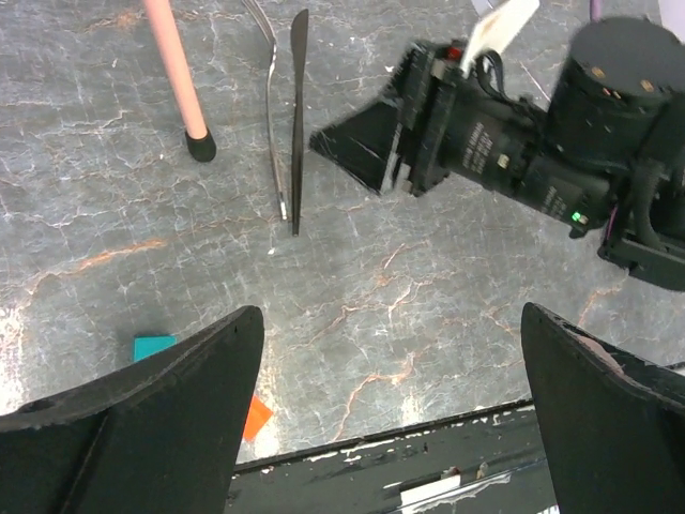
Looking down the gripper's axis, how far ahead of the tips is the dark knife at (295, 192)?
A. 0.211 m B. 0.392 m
A.
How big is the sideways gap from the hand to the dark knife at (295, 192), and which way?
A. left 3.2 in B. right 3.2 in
A.
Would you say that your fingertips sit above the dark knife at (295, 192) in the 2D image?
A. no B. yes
A.
